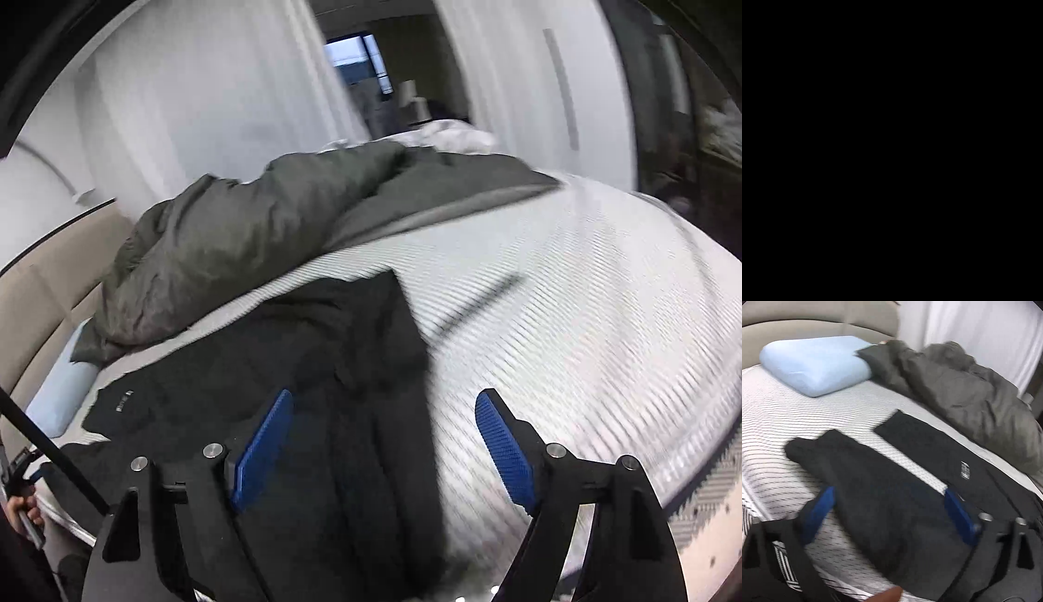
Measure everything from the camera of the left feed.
**Which sits in front relative to the camera, the pants near column 351, row 370 or the surface at column 406, row 108?**
Closer: the pants near column 351, row 370

**How far off is the surface at column 309, row 293 from whoever took this picture (metres)? No need to be exact.**
It's 0.39 m away.

**whats closer to the camera the surface at column 309, row 515 or the surface at column 234, row 275**
Looks like the surface at column 309, row 515.

**Give me the range from the camera to the surface at column 281, row 86. (Unit: metres) No need to be exact.**
1.26 m or so.

